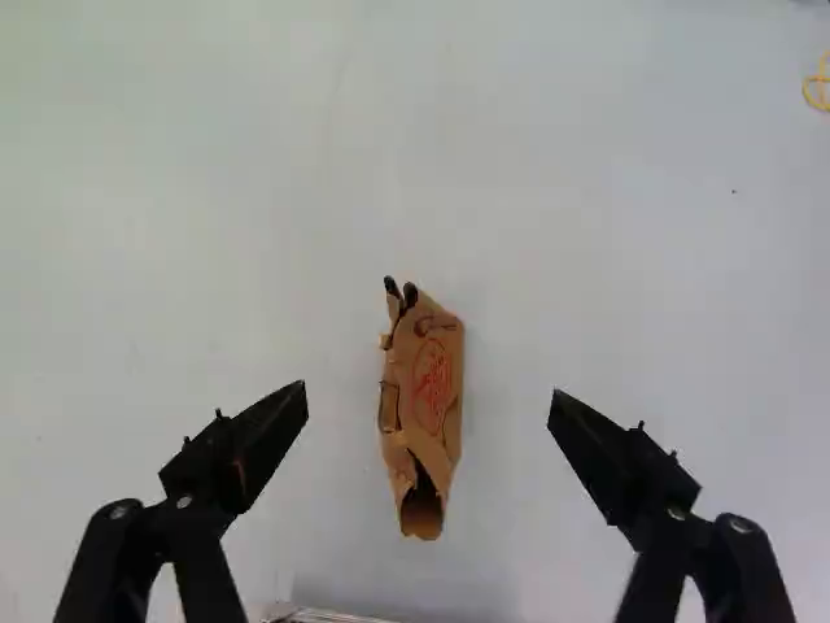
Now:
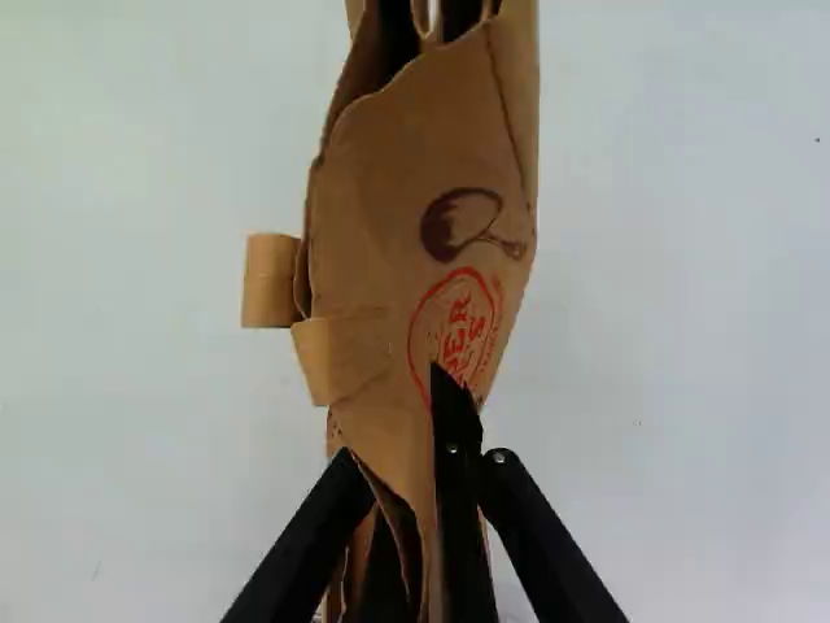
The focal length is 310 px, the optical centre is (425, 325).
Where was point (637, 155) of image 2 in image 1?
[580, 215]
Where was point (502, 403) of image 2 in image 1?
[483, 420]
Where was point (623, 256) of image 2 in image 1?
[575, 294]
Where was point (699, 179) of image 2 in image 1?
[632, 231]
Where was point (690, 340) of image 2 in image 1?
[638, 361]
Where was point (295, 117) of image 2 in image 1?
[308, 193]
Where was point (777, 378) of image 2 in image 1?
[717, 391]
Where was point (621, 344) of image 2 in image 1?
[580, 366]
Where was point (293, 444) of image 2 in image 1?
[303, 462]
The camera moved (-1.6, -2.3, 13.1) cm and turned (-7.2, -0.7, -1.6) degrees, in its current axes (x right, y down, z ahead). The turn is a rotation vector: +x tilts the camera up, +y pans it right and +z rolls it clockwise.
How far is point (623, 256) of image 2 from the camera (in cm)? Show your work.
In image 1: (575, 294)
Lens distortion: small
With the camera's turn undone = (575, 294) rotated by (7.2, 0.7, 1.6) degrees = (584, 258)
Parallax in x = 584 - 623 = -39 px
Pixels from centre = 584 - 425 = 159 px
Depth = (focal length × move right - pixels from centre × move ahead) / parallax = (310 × (-1.6) - 159 × 13.1) / (-39) = (-496 - 2082.9) / (-39) = -2578.9 / (-39) = 66.1 cm
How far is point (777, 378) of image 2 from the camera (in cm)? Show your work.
In image 1: (717, 391)
Lens distortion: too large to triangulate
Estimated depth ≈ 64.8 cm
